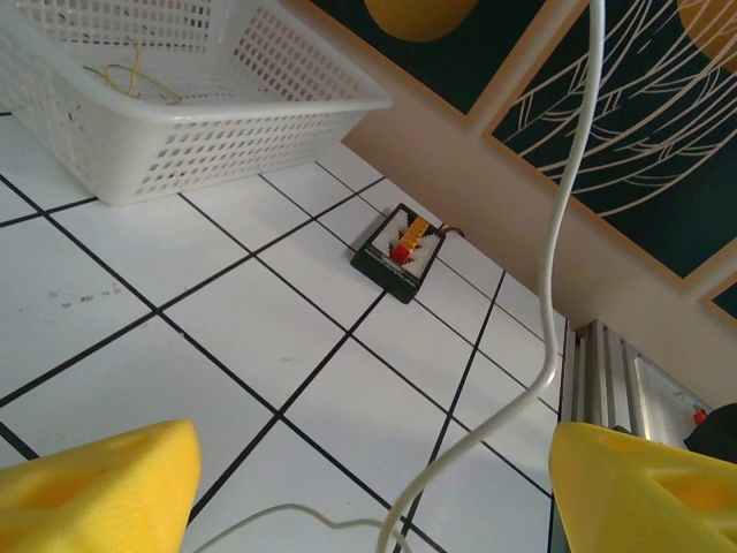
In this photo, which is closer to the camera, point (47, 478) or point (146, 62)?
point (47, 478)

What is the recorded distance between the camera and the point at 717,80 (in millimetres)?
489

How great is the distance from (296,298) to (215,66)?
1.201ft

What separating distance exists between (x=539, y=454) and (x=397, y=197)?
340mm

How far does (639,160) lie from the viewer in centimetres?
54.6

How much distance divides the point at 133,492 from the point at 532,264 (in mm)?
639

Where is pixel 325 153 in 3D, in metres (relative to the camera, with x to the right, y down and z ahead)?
(-0.048, -0.148, 0.537)

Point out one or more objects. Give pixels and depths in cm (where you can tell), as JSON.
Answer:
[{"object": "white cable", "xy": [583, 128]}, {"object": "tan wire", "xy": [133, 75]}, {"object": "white basket", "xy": [207, 138], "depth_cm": 31.3}]

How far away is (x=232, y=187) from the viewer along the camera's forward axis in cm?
41.6

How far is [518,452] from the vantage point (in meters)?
0.362

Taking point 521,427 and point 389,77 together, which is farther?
point 389,77

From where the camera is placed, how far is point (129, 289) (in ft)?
0.933

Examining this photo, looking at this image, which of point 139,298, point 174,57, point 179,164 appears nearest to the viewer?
point 139,298

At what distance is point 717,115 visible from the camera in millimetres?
500

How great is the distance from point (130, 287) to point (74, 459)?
0.777 ft

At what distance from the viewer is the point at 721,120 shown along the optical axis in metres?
0.501

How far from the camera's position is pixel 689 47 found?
1.601 ft

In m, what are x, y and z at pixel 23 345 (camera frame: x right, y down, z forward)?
(-0.175, 0.034, 0.230)
